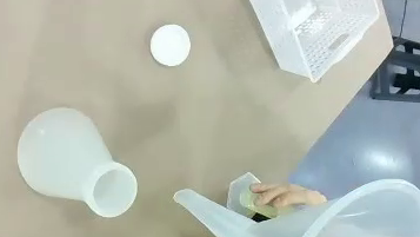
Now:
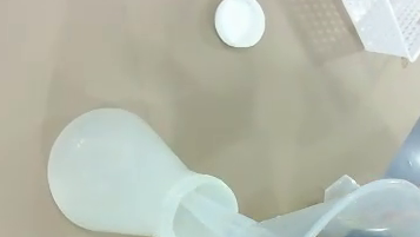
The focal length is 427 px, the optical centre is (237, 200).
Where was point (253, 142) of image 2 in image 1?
[174, 138]
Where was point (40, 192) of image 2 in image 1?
[11, 165]
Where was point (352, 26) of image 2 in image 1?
[270, 48]
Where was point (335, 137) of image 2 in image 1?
[246, 138]
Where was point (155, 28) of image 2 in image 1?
[104, 50]
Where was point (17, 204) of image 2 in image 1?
out of view
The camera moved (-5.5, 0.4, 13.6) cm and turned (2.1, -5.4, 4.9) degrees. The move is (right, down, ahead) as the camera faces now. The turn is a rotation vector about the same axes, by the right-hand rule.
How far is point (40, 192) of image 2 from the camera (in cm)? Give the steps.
Match in image 1: (11, 165)
Lens distortion: too large to triangulate
Depth by eye ≈ 33.2 cm
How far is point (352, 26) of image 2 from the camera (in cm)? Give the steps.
Match in image 1: (270, 48)
Lens distortion: too large to triangulate
Depth by eye ≈ 50.3 cm
